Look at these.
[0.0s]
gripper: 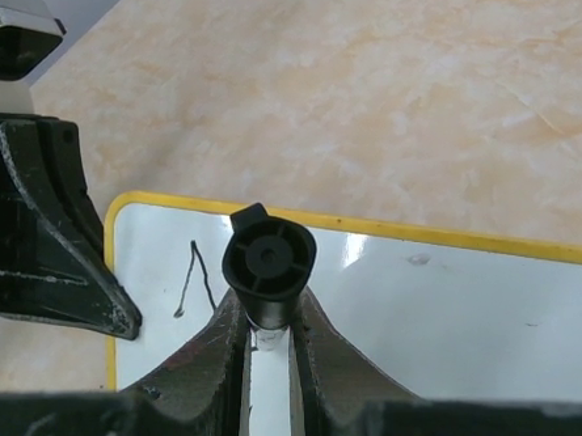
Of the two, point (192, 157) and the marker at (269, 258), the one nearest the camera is the marker at (269, 258).
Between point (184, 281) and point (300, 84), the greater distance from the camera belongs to point (300, 84).
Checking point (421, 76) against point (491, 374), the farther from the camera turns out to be point (421, 76).
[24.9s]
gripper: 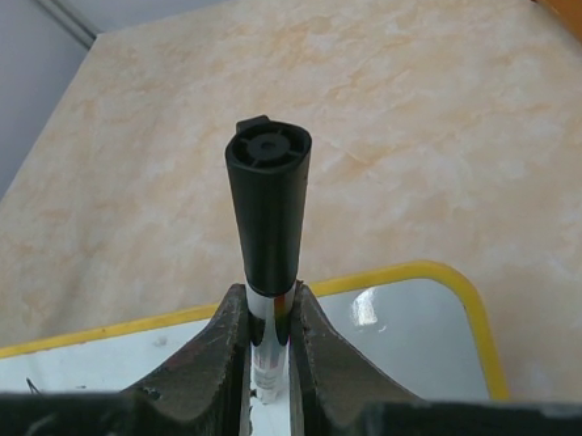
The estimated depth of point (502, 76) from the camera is 39.1 cm.
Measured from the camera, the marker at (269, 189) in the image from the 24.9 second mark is 7.8 cm away.
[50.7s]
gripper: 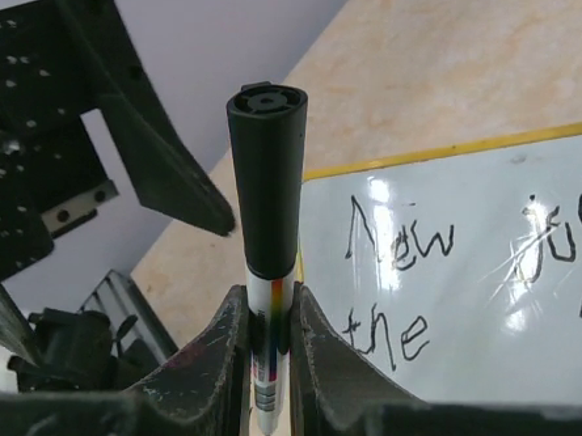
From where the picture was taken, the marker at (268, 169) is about 8.6 cm away.
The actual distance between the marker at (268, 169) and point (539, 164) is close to 19.4 cm.
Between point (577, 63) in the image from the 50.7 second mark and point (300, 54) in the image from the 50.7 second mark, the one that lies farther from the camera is point (300, 54) in the image from the 50.7 second mark.
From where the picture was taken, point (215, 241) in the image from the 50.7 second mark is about 66.6 cm away.
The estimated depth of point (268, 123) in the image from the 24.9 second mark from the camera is 8.0 cm.
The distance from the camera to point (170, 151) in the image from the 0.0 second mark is 48.7 cm.
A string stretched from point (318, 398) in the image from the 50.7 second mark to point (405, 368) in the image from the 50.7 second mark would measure 24.1 cm.
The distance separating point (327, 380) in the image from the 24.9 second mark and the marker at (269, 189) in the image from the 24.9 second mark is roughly 3.3 cm.
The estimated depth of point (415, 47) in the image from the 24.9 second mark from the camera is 45.4 cm.
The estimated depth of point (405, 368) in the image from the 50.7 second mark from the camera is 30.0 cm.
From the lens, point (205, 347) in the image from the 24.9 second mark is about 9.9 cm away.
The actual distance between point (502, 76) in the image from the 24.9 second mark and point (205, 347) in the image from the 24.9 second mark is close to 36.7 cm.
